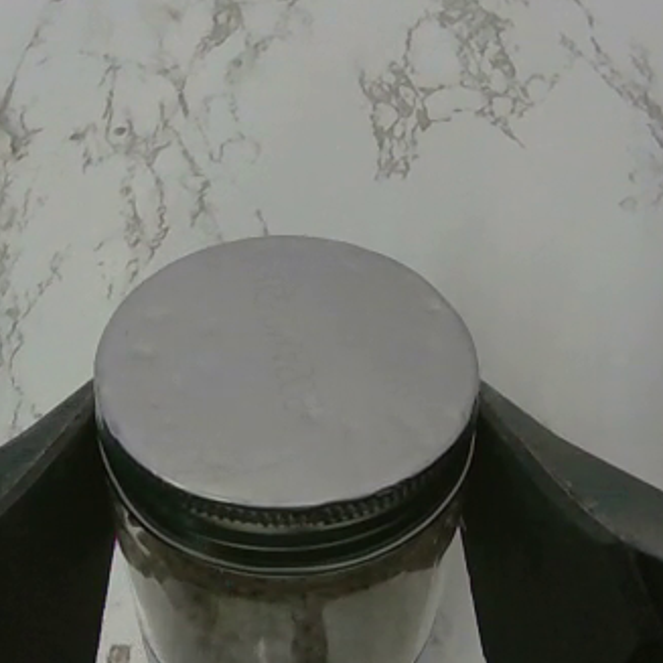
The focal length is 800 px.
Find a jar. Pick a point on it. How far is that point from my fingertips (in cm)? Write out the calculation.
Where the fingertips would meet: pixel (290, 396), depth ≈ 14.9 cm
Jar: pixel (288, 380), depth ≈ 11.8 cm
Ahead = object depth - fingertip depth = 11.8 - 14.9 = -3.1 cm
Right of the fingertips ≈ 0.0 cm
Down from the fingertips ≈ -0.7 cm
Straight-line distance = √(ahead² + right² + down²) = √((-3.1)² + 0.0² + (-0.7)²) = 3.2 cm
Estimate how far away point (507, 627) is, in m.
0.110
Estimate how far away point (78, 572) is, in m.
0.112
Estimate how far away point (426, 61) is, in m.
0.310
